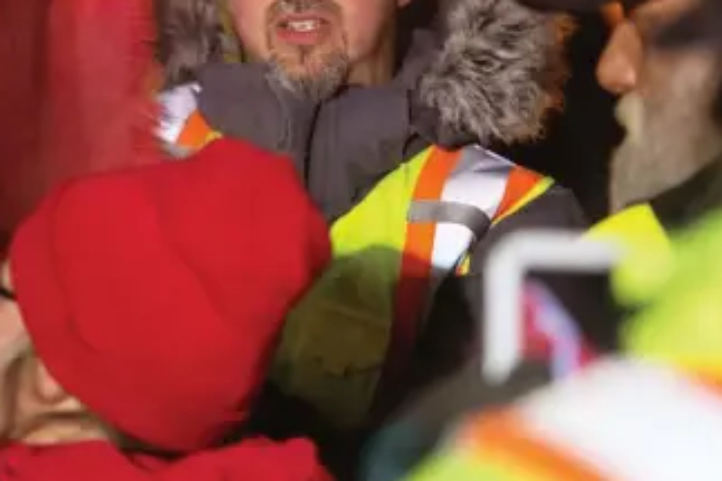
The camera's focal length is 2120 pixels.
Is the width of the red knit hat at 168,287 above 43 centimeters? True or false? false
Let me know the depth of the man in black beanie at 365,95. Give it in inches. 78.8 inches
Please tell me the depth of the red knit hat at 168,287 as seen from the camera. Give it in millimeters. 1553 millimeters
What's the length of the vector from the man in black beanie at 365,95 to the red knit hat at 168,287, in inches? 19.8 inches
